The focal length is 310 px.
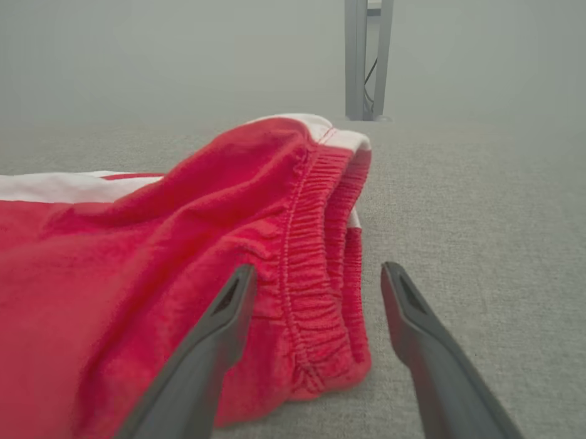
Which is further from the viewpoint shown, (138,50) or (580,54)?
(138,50)

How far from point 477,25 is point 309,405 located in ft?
1.871

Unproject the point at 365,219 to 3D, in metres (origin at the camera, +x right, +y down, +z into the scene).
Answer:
(0.043, 0.000, 0.184)

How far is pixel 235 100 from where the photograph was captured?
61.1 centimetres

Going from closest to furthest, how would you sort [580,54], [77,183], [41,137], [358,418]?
[358,418] < [77,183] < [41,137] < [580,54]

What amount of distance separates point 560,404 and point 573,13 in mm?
571

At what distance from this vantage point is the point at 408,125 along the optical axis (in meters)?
0.293

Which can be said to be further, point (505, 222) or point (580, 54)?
point (580, 54)

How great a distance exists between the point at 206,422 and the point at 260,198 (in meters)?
0.081

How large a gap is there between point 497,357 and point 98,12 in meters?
0.726

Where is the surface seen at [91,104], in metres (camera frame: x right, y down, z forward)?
(-0.427, -0.243, 0.671)

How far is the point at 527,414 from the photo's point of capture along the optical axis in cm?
10.1

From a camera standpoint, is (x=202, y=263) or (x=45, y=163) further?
(x=45, y=163)

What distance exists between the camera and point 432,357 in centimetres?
6.6

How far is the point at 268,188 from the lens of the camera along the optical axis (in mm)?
127

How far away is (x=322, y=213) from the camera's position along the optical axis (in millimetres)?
114

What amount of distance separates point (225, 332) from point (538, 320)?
0.131 m

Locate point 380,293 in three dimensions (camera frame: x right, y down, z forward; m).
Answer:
(0.041, 0.035, 0.144)

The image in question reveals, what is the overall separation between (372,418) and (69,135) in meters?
0.382

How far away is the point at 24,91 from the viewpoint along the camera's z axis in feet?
2.208

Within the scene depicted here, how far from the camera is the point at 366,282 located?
5.86 inches

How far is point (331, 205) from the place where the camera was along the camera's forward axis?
4.95 inches

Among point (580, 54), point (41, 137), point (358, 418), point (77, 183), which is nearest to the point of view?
point (358, 418)
